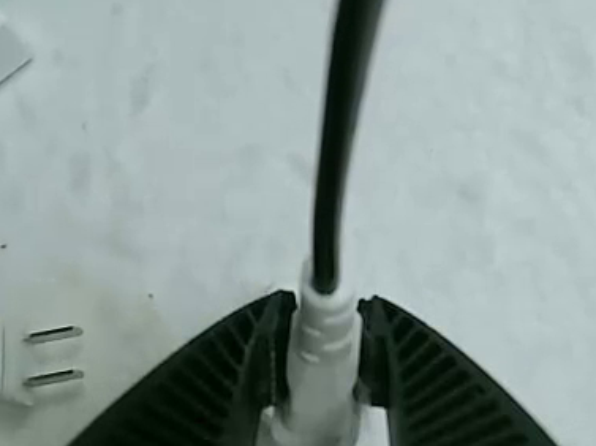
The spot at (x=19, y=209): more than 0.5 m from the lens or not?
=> no
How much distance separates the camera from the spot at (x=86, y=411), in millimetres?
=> 203 mm
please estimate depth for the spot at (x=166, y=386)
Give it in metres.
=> 0.106 m
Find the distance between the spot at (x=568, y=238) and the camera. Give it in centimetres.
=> 19.1 cm
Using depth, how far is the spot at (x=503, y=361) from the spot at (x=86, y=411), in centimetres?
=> 11.5 cm
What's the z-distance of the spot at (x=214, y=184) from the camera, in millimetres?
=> 226 mm
